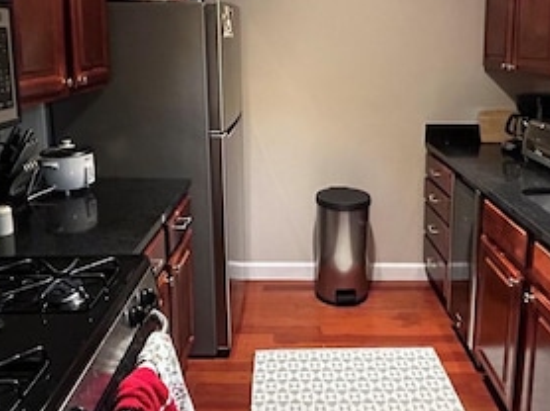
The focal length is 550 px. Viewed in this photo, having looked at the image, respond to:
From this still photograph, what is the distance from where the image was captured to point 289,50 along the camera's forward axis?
3192 mm

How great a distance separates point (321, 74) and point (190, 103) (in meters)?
1.10

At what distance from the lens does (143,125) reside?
8.13 ft

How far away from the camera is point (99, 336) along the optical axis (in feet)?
4.10

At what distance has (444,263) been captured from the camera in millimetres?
3068

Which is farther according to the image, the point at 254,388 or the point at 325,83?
the point at 325,83

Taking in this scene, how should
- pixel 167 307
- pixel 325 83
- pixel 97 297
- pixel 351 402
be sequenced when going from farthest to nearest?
pixel 325 83, pixel 351 402, pixel 167 307, pixel 97 297

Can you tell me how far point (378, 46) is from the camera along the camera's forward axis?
317 cm

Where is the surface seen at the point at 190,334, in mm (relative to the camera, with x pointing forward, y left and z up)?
(2565, 370, -556)

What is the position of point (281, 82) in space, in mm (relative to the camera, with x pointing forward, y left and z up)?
(3257, -47, 771)

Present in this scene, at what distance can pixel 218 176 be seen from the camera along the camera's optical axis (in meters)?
2.53

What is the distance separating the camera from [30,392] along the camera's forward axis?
3.38ft

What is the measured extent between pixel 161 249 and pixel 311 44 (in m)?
1.72

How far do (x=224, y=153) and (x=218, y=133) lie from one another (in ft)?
0.36

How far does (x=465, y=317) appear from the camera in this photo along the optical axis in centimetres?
270

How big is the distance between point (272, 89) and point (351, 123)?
0.53 metres

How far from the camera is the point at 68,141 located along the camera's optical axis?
8.09 ft

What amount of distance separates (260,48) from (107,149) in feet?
3.85

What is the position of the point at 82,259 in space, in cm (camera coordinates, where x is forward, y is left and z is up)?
(165, 56, -14)

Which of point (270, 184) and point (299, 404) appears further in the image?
point (270, 184)

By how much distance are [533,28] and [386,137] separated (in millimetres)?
1117

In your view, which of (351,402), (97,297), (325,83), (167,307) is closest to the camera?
(97,297)

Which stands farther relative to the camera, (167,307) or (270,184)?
(270,184)
